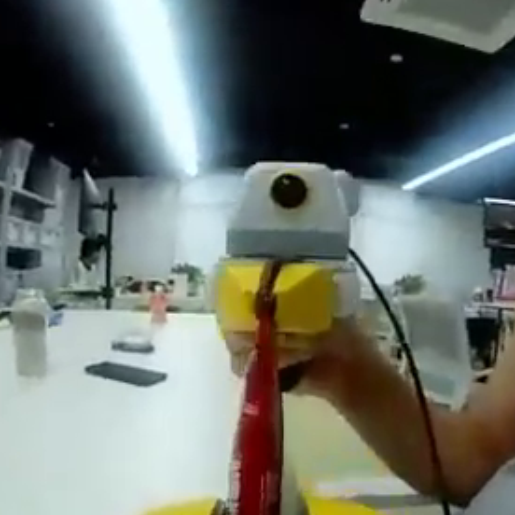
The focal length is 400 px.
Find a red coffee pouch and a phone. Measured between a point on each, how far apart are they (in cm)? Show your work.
Red coffee pouch: pixel (252, 482), depth ≈ 9.8 cm
Phone: pixel (124, 372), depth ≈ 73.4 cm
Offset across the image ≈ 29.3 cm
Depth offset = 73.4 − 9.8 = 63.6 cm
Straight-line distance = √(offset across the image² + depth offset²) = √(29.3² + 63.6²) = 70.0 cm
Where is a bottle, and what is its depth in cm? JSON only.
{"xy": [30, 334], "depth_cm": 65.5}
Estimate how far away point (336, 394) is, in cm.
29.7
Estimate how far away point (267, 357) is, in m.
0.118
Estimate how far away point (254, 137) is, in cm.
417.9
